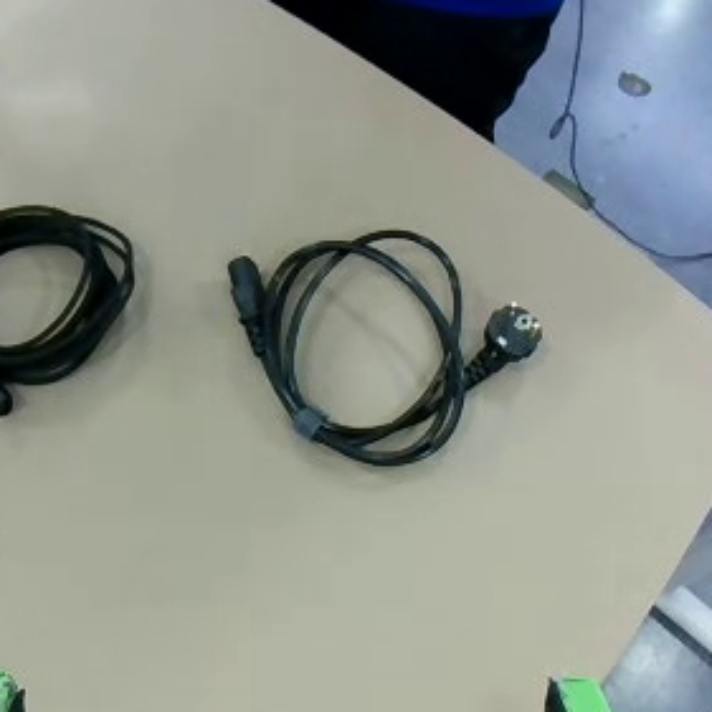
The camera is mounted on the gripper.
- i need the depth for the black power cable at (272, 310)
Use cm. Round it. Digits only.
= 57
